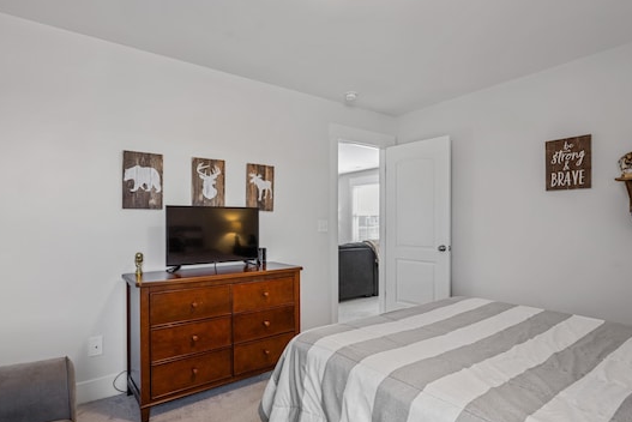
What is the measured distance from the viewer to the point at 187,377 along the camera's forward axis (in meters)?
2.20

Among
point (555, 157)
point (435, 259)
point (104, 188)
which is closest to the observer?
point (104, 188)

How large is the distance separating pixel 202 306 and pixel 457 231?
2.56 metres

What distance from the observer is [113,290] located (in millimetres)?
2422

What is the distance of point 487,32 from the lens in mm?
2389

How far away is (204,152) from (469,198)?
252 cm

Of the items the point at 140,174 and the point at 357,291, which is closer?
the point at 140,174

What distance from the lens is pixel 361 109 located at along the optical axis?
3915 millimetres

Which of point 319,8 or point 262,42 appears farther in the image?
point 262,42

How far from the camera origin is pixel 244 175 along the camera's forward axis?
10.0 ft

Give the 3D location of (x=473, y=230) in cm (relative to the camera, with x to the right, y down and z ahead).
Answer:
(152, 20, 346)

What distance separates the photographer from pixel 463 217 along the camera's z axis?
3.54m

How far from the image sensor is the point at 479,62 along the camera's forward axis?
9.34 feet

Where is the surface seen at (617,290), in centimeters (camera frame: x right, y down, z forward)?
(217, 58, 258)

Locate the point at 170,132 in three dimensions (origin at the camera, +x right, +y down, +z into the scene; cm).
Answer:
(-111, -60, 269)

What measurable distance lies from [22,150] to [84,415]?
5.56 feet

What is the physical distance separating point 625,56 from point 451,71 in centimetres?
115

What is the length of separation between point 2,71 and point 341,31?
82.3 inches

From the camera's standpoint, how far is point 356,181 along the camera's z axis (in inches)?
333

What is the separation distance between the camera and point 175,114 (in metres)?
2.72

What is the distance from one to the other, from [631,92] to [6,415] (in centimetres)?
396

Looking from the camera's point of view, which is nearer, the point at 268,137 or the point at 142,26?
the point at 142,26

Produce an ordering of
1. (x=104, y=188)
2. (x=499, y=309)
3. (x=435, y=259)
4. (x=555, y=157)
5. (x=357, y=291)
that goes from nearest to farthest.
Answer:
(x=499, y=309)
(x=104, y=188)
(x=555, y=157)
(x=435, y=259)
(x=357, y=291)
